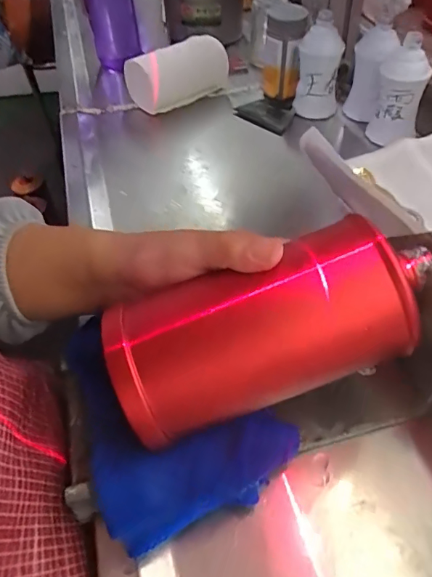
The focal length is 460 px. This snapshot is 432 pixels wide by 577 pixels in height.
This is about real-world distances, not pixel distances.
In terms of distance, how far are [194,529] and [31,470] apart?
10.9 centimetres

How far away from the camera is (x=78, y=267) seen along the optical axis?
312 mm

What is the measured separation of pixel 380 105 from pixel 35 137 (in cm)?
197.6

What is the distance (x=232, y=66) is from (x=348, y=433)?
580 mm

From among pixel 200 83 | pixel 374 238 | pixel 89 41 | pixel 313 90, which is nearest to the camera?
pixel 374 238

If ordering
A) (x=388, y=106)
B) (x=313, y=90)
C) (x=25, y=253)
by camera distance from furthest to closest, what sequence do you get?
1. (x=313, y=90)
2. (x=388, y=106)
3. (x=25, y=253)

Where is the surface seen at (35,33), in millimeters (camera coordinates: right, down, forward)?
(-622, -881, 1591)

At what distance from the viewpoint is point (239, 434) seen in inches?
10.72

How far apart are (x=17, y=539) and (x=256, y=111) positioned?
0.54 metres

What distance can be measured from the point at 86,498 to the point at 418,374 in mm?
225

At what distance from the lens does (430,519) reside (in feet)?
0.93

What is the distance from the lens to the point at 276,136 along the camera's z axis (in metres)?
0.58

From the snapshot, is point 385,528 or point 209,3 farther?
point 209,3

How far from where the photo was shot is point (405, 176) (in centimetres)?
43.0

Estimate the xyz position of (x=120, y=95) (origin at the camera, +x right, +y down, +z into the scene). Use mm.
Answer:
(-144, -291, 692)

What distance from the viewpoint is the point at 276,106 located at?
2.051 ft

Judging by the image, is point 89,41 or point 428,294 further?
point 89,41

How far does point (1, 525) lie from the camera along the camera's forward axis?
0.24 meters

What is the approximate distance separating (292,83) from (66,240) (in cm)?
44.0

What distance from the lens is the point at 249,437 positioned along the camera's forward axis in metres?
0.28

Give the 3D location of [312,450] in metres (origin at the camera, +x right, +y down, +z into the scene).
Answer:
(0.066, 0.111, 0.311)

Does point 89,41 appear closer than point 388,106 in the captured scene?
No

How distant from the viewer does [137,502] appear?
259mm
